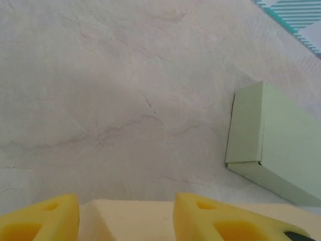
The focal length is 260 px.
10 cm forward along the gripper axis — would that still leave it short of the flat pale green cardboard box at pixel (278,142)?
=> yes
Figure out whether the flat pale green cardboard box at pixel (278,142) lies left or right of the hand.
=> right
